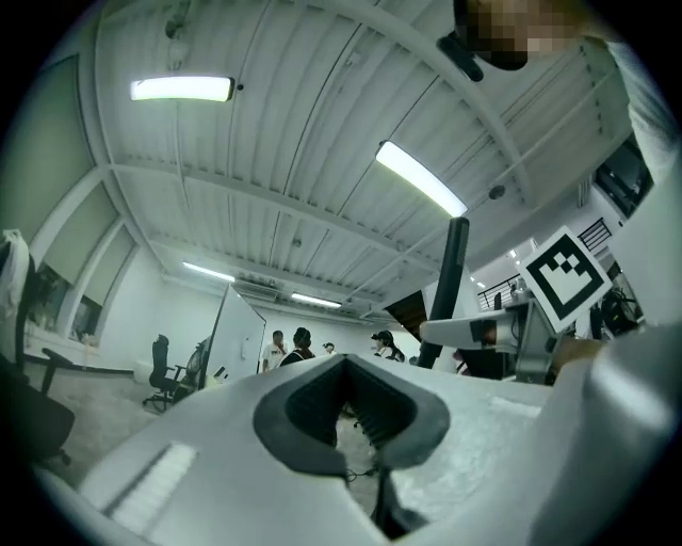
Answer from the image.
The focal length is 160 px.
Say the depth of point x=465, y=283. Reply in plain English. The camera sees point x=465, y=283 at a depth of 2.15 metres.
Need depth of the wand at x=455, y=280 from the camera. Reply in plain English. The wand at x=455, y=280 lies at roughly 0.19 metres from the camera.
How much distance lies between the wand at x=455, y=280 and point x=236, y=291, point to point? Reply in plain English. The 3D distance between the wand at x=455, y=280 and point x=236, y=291 comes to 1.53 metres.
How much further from the lens than point x=444, y=146 is point x=354, y=273? Reply in plain English. Taking point x=444, y=146 as the reference, point x=354, y=273 is farther away by 2.01 metres.
Between point x=266, y=310 and point x=212, y=318, what's closest to the camera? Reply in plain English. Checking point x=266, y=310 against point x=212, y=318, the one with less depth is point x=212, y=318.
Which one is closer up, point x=236, y=291 or point x=266, y=208? Reply in plain English. Of point x=266, y=208 and point x=236, y=291, the one nearer the lens is point x=236, y=291.
